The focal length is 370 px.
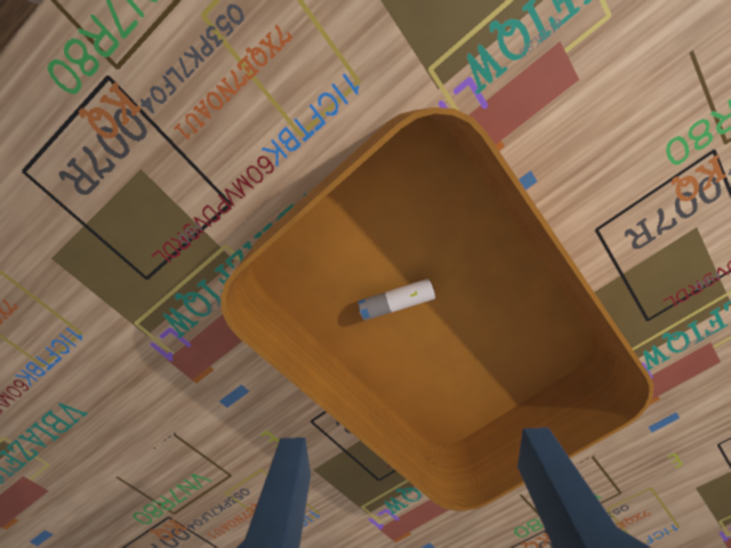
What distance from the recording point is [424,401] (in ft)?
0.962

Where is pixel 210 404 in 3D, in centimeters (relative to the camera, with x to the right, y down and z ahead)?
(-12.1, 10.2, 29.1)

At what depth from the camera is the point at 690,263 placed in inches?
10.18

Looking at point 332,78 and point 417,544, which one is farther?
point 417,544

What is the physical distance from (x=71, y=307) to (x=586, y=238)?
0.353 m

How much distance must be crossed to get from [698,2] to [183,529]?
0.538 meters

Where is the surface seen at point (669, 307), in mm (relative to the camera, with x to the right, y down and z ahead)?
(223, 25, 272)

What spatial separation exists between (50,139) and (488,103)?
25.3 cm

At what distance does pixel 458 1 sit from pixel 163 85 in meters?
0.165

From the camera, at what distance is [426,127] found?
0.706 feet

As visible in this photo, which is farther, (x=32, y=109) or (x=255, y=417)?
(x=255, y=417)

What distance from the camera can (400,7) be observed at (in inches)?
7.68

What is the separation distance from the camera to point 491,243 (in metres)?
0.244

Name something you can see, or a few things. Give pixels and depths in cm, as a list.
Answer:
- bin (451,348): 27.5 cm
- battery (396,299): 24.3 cm

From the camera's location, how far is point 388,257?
245 mm

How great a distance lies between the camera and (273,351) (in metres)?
0.214

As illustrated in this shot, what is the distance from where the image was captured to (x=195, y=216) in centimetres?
23.3
